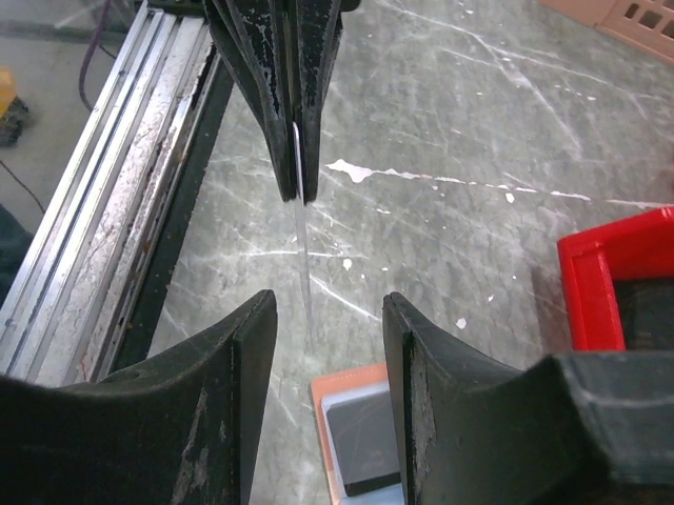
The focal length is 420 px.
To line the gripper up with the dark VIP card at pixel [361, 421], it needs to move 14 mm right.
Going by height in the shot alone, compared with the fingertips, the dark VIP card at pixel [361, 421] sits lower.
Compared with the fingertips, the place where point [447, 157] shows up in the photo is higher.
